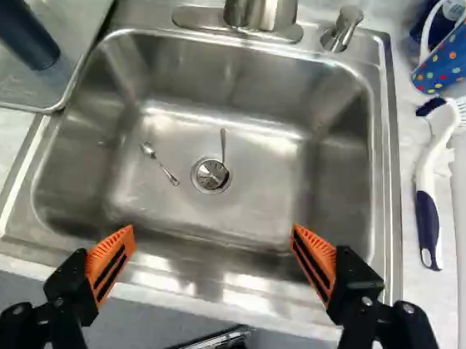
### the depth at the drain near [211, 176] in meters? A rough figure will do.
~0.42 m

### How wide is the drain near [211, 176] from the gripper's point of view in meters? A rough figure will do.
~0.08 m

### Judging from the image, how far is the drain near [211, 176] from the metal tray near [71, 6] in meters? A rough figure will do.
~0.46 m

